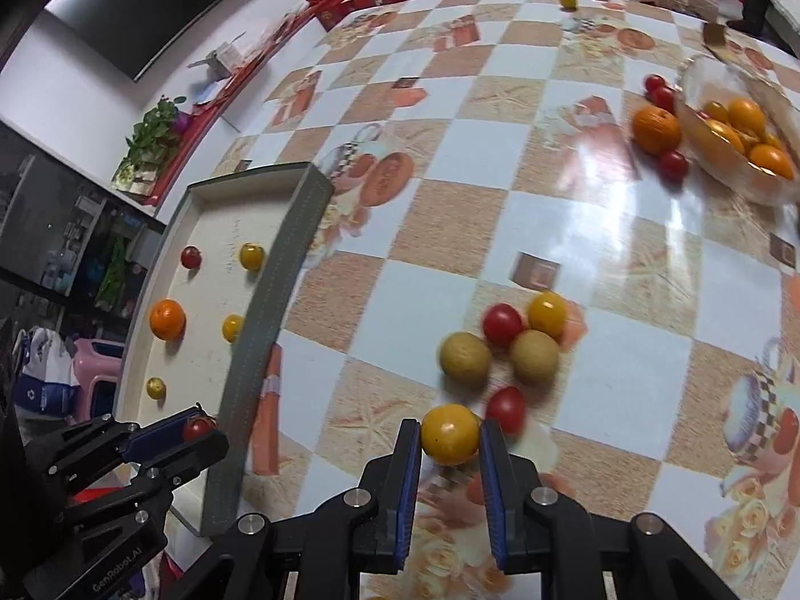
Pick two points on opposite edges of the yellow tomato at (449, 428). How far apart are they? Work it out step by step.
Physical span: about 2.2 cm
Edges: (447, 466), (452, 403)
Span in pixels = sqrt((452 - 447)^2 + (466 - 403)^2) = 63 px
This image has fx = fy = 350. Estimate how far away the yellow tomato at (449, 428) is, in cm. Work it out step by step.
Distance = focal length * physical span / span in pixels = 350 * 2.2 / 63 = 12.2 cm
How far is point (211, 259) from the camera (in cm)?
27.7
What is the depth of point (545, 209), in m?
0.20
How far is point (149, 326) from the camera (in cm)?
28.0
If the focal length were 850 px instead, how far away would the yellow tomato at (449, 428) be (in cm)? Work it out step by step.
Distance = focal length * physical span / span in pixels = 850 * 2.2 / 63 = 29.7 cm
